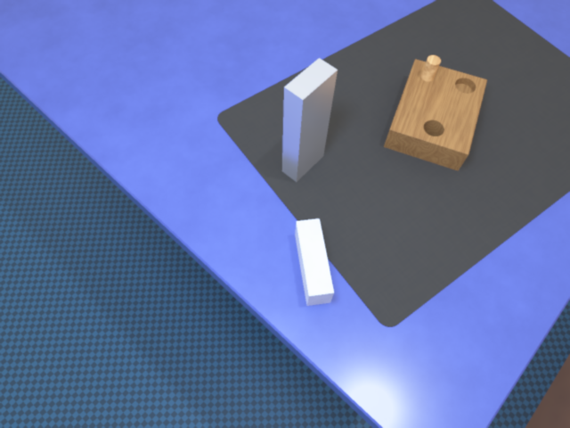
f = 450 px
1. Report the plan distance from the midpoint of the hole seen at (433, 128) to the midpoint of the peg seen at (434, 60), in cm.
7.8 cm
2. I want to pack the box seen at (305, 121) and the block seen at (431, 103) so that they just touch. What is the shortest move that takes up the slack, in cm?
7.4 cm
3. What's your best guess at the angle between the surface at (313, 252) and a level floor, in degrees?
0°
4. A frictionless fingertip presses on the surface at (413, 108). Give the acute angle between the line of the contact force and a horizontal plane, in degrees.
90°
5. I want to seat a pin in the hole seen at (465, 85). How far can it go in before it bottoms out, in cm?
1.0 cm
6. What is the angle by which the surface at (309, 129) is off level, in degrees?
90°
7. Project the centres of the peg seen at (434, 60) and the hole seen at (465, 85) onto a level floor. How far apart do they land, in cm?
4.6 cm
